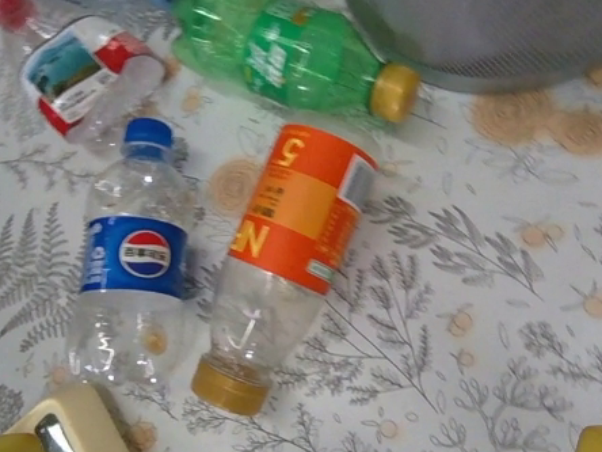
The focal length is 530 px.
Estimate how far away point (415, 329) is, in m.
0.289
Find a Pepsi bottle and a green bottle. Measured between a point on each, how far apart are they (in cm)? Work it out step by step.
Pepsi bottle: at (125, 337), depth ≈ 28.1 cm
Green bottle: at (298, 54), depth ≈ 29.0 cm
Gap in the image plane ≈ 17.9 cm
Depth gap = 29.0 − 28.1 = 0.9 cm
Straight-line distance = √(gap in the image plane² + depth gap²) = √(17.9² + 0.9²) = 17.9 cm
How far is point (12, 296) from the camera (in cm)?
36.5
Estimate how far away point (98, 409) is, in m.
0.306
